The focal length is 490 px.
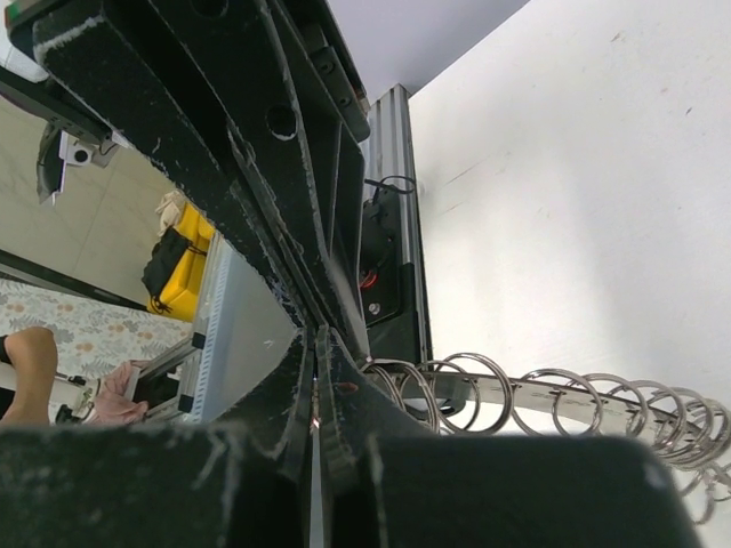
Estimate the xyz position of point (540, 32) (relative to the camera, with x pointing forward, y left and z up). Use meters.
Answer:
(0.591, -0.202, 0.281)

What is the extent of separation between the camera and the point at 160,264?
2.512 meters

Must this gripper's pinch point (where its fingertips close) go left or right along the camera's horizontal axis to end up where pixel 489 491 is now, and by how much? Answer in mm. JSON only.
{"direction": "right", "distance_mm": 23}

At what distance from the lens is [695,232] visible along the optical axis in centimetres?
37.5

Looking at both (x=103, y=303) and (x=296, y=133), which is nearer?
(x=296, y=133)

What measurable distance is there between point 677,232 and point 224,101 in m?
0.373

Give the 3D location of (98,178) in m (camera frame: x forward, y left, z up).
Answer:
(2.646, 1.504, 0.538)

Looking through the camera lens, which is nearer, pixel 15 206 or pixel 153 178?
pixel 15 206

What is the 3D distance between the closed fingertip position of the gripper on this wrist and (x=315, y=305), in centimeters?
1.0

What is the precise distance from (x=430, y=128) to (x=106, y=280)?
7.744 ft

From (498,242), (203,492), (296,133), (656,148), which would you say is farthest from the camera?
(498,242)

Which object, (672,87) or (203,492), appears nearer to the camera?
(203,492)

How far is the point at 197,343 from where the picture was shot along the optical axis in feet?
2.996

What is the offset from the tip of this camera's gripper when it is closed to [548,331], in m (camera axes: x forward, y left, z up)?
(0.275, -0.166, -0.029)

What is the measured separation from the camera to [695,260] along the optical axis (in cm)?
36.7

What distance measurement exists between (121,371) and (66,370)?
1455 mm

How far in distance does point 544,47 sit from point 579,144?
0.163m

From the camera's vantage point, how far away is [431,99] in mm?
696

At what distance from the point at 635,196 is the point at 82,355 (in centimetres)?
243.9

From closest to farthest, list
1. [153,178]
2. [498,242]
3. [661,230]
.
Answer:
[661,230], [498,242], [153,178]

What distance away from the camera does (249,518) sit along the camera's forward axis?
0.039m

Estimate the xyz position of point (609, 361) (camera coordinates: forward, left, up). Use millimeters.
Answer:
(377, -178, -64)

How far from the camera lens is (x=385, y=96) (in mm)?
792

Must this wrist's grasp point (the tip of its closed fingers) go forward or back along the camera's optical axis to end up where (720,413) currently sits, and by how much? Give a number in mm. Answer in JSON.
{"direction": "forward", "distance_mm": 161}

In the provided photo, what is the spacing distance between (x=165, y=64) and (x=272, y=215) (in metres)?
0.047

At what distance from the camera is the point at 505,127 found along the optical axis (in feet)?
1.862

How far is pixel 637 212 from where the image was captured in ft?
1.355
